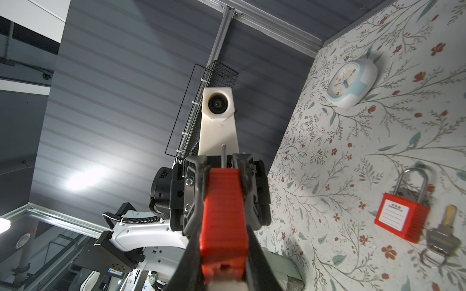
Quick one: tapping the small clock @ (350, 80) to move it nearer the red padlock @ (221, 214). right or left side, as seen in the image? right
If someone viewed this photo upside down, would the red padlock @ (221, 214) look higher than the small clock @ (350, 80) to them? yes
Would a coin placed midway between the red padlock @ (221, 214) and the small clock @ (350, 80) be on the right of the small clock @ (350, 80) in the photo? no
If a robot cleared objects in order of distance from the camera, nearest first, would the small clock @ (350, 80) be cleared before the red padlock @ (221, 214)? no
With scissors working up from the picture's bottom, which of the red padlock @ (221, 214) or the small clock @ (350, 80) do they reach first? the red padlock
